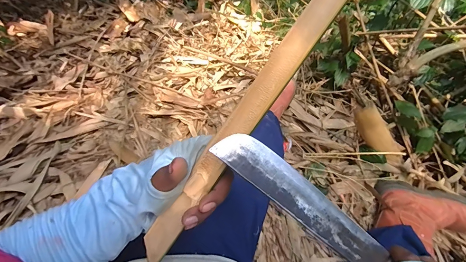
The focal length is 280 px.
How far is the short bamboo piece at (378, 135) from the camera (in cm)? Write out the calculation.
Opposite edges: (357, 106), (397, 167)
True size ≈ 22.3 cm
Size in pixels = √((397 − 357)² + (167 − 106)²) = 73 px
Depth = focal length × true size / size in pixels = 280 × 22.3 / 73 = 85.5 cm
